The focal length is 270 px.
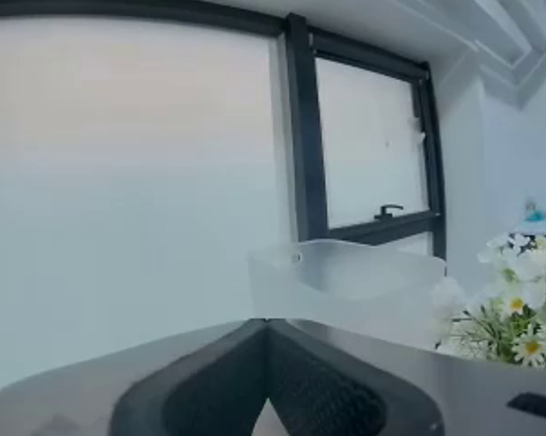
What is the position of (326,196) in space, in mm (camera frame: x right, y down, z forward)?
(195, -78, 988)

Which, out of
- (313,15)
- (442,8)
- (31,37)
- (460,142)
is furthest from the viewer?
(460,142)

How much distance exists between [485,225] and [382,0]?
1.161 metres

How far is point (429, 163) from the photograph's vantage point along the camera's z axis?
1.350m

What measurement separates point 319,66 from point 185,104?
56.0cm

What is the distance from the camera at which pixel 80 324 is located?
0.678 meters

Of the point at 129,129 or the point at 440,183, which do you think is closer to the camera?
the point at 129,129

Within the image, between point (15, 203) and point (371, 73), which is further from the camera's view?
point (371, 73)

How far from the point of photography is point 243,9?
2.624ft

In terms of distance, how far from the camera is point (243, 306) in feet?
3.048

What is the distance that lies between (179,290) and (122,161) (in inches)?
16.84

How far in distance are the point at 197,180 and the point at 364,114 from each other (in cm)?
77.3

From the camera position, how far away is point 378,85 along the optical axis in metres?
1.158

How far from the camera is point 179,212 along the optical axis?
2.652ft

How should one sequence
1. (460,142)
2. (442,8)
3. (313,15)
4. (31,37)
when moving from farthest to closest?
(460,142) > (442,8) > (313,15) > (31,37)

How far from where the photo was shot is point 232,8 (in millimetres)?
779

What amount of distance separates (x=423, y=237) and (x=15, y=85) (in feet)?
6.019

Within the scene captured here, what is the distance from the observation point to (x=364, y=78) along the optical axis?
1109mm

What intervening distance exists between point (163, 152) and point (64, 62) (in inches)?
16.40

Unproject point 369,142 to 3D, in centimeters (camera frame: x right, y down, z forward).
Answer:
(42.9, -32.9, 114.3)

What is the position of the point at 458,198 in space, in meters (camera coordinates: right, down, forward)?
(0.992, -0.088, 1.317)

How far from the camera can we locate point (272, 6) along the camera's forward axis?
0.800 metres
